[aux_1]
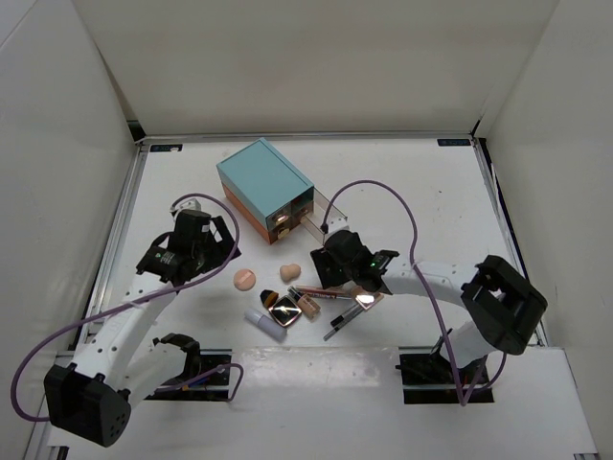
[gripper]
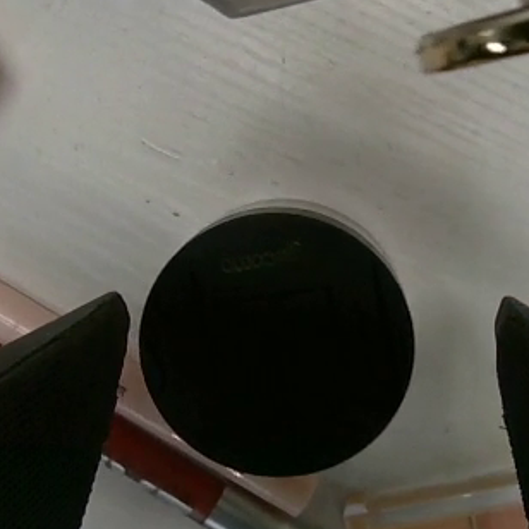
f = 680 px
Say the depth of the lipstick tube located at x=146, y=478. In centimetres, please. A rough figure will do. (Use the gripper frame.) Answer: 17 cm
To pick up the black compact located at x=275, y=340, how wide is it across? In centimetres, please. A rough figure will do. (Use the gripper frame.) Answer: 6 cm
